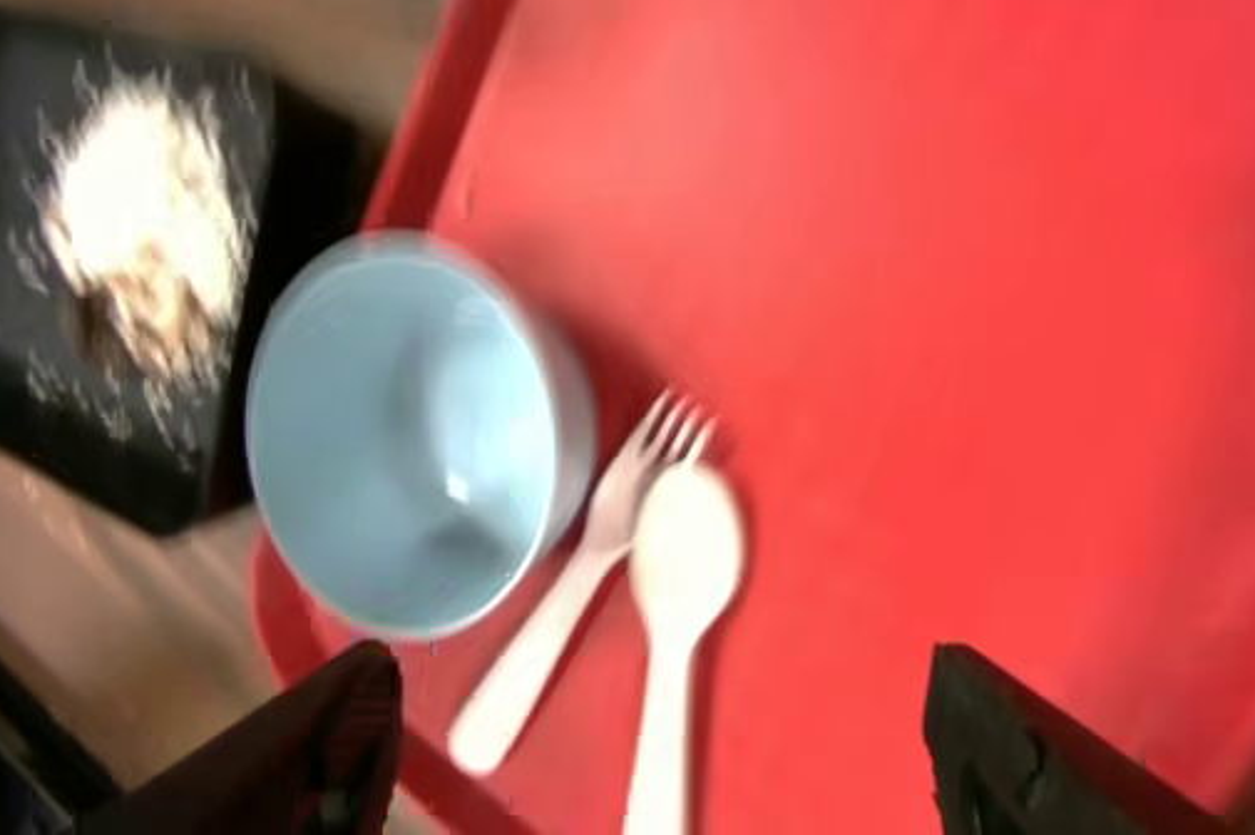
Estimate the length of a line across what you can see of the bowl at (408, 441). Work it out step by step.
True span ~ 11.3 cm
Opposite edges: (286, 558), (522, 308)
Span in the image = sqrt((522 - 286)**2 + (558 - 308)**2) = 344 px
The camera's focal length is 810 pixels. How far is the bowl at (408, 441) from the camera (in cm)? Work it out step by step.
Distance = focal length * true span / span in the image = 810 * 11.3 / 344 = 26.6 cm
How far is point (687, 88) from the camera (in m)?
0.25
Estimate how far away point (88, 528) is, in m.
0.38
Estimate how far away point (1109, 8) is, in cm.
20.9
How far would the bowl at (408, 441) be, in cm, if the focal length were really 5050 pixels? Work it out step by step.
Distance = focal length * true span / span in the image = 5050 * 11.3 / 344 = 165.9 cm
